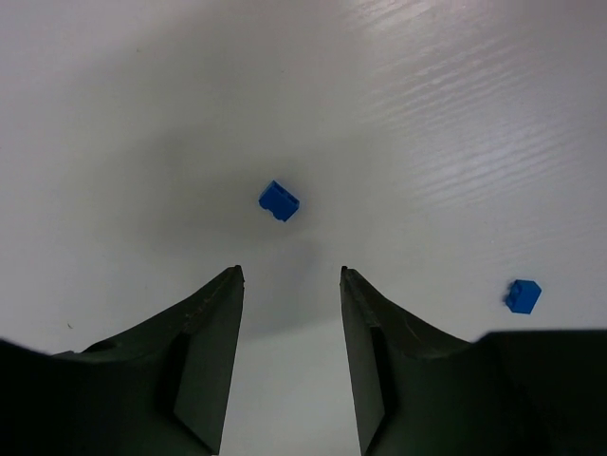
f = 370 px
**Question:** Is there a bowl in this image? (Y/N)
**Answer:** N

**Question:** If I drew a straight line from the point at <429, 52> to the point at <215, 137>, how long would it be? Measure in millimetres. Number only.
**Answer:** 92

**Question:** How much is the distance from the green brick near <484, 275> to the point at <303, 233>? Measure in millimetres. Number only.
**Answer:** no green brick visible

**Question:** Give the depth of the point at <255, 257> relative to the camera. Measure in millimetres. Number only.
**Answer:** 186

